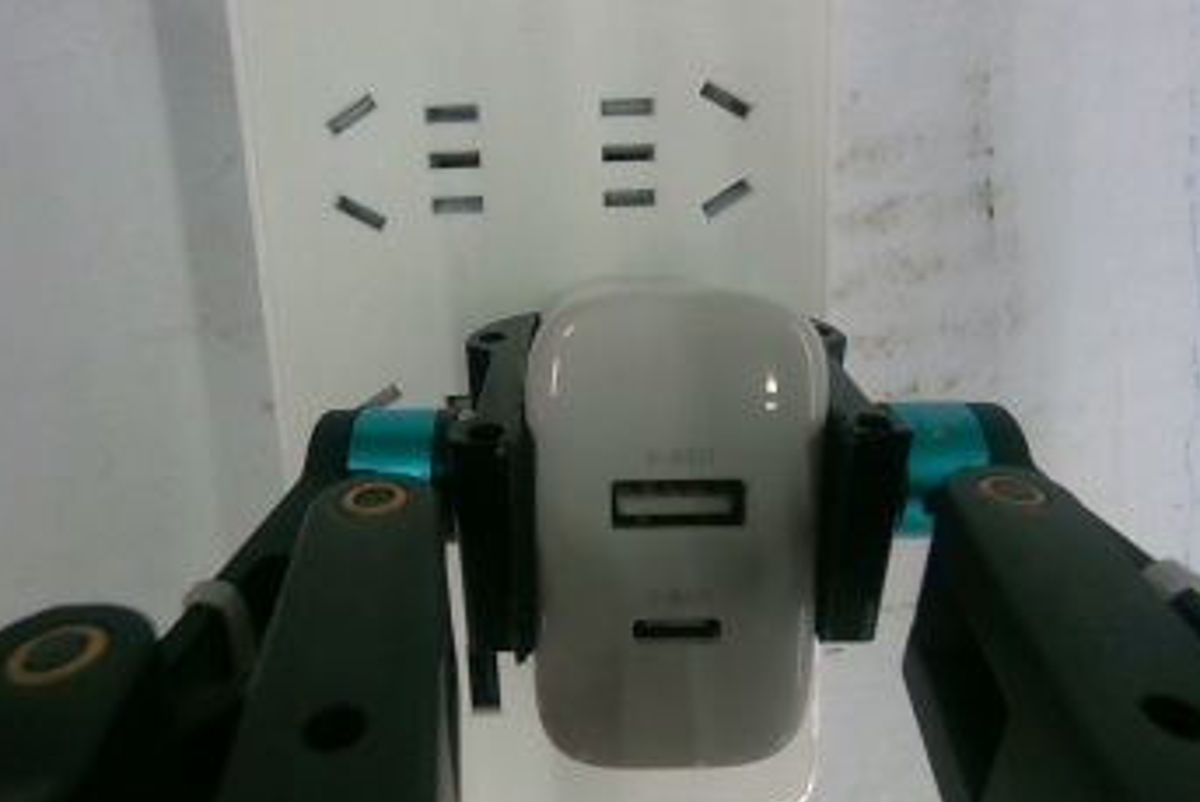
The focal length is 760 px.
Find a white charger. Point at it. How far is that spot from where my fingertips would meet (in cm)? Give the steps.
Where the fingertips would meet: pixel (646, 464), depth ≈ 11.2 cm
White charger: pixel (676, 376), depth ≈ 8.7 cm
Ahead = object depth − fingertip depth = 8.7 − 11.2 = -2.5 cm
Right of the fingertips ≈ 0.1 cm
Down from the fingertips ≈ -1.1 cm
Distance = √(ahead² + right² + down²) = √((-2.5)² + 0.1² + (-1.1)²) = 2.7 cm
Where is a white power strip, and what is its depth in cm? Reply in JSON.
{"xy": [512, 148], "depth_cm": 11.1}
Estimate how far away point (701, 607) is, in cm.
9.1
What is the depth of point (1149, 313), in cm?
14.6
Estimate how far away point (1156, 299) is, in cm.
14.5
